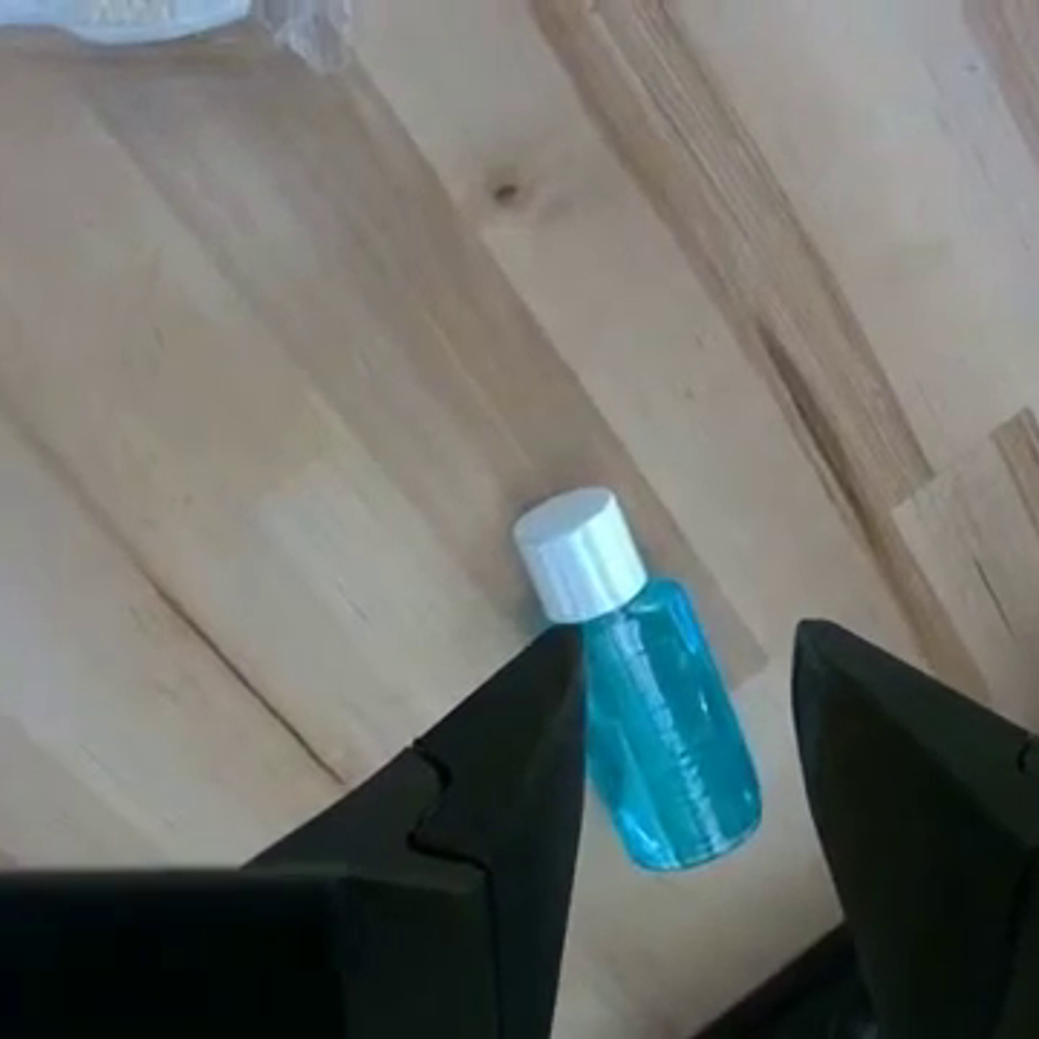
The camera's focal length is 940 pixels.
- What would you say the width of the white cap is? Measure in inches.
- about 0.9 inches
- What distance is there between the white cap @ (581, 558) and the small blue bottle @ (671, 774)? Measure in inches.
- about 2.2 inches
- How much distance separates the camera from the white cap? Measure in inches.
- about 7.4 inches
